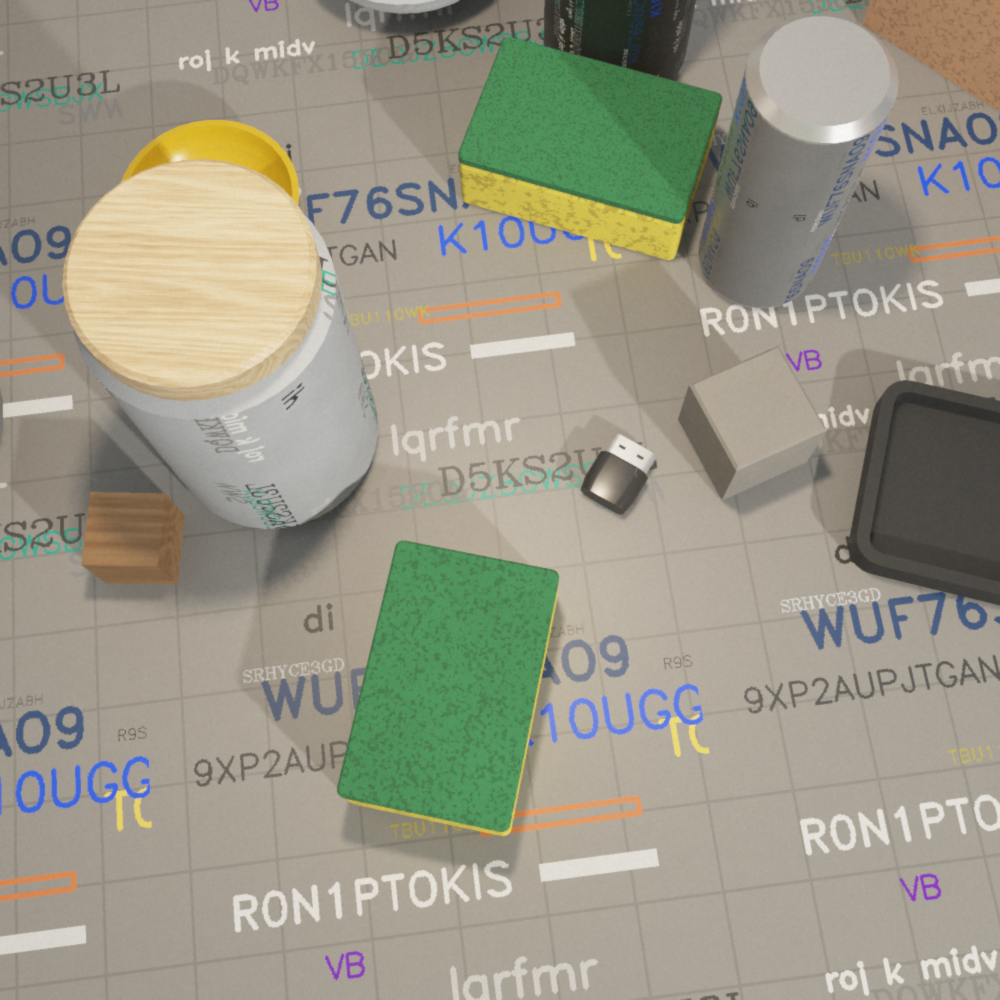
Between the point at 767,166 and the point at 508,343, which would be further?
the point at 508,343

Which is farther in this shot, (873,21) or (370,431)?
(873,21)

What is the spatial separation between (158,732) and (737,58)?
1.323 ft

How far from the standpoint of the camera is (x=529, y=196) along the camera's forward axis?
546 millimetres

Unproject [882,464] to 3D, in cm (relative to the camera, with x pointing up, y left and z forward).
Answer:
(1.5, -15.8, 51.5)

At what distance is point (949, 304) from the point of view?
1.809 ft

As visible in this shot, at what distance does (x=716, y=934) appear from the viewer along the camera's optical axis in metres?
0.474

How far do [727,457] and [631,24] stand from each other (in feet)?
0.625

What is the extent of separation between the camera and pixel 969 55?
56.6 cm

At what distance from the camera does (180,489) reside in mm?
532

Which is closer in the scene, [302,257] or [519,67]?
[302,257]

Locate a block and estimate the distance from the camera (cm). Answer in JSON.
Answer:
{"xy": [750, 422], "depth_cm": 49.3}

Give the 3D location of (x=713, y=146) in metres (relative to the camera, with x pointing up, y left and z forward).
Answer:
(0.164, -0.099, 0.578)

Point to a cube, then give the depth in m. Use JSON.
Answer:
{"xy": [133, 538], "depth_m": 0.494}

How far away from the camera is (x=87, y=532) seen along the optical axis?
49.5cm

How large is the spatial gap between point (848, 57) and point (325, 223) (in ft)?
0.801

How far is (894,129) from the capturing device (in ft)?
1.900

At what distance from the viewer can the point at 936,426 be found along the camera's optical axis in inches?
20.90

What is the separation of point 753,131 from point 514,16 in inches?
8.12
